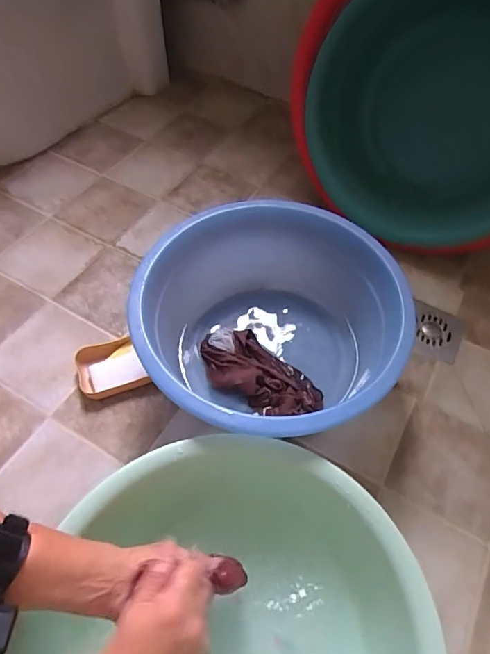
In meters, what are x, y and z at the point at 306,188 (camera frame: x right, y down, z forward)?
(0.140, -0.313, 0.991)

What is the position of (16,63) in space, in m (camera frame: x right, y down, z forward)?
(-0.471, -0.546, 0.938)

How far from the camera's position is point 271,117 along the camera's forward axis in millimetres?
1038

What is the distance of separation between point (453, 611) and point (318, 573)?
15.8cm

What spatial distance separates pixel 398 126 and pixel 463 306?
0.399m

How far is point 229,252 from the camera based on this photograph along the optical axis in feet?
2.365

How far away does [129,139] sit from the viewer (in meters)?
1.036

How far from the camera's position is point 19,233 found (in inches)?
34.14

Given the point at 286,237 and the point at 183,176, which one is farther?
the point at 183,176

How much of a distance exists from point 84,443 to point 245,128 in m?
0.779

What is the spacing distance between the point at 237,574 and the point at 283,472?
110mm

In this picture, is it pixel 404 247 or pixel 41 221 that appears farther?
pixel 41 221

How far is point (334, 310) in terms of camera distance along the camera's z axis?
2.394ft

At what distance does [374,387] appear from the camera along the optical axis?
1.679ft

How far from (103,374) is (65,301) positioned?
0.602 feet

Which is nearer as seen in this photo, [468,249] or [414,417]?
[414,417]

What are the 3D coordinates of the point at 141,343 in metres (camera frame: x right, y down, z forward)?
(-0.121, 0.019, 0.543)

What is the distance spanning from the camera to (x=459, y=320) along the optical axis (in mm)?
757

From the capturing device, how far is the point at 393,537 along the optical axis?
45.1 cm

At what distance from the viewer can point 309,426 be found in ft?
1.585

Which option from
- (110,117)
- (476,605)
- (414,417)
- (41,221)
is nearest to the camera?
(476,605)

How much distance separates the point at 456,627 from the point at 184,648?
32.4cm

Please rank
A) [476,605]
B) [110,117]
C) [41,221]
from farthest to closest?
[110,117] → [41,221] → [476,605]
